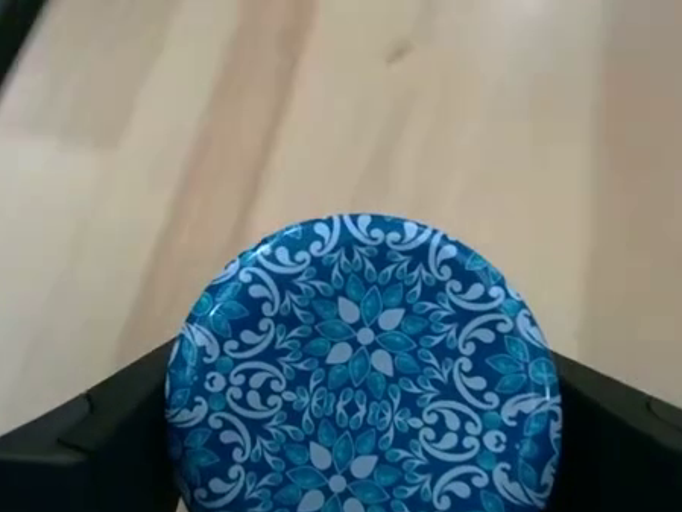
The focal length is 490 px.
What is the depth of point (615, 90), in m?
0.156
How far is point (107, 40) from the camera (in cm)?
16.8
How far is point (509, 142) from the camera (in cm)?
15.0
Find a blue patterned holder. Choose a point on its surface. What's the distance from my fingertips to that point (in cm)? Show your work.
Where the fingertips would meet: pixel (355, 354), depth ≈ 10.9 cm
Blue patterned holder: pixel (362, 392), depth ≈ 7.6 cm
Ahead = object depth - fingertip depth = 7.6 - 10.9 = -3.3 cm
Right of the fingertips ≈ -0.2 cm
Down from the fingertips ≈ 0.0 cm
Distance = √(ahead² + right² + down²) = √((-3.3)² + (-0.2)² + 0.0²) = 3.3 cm
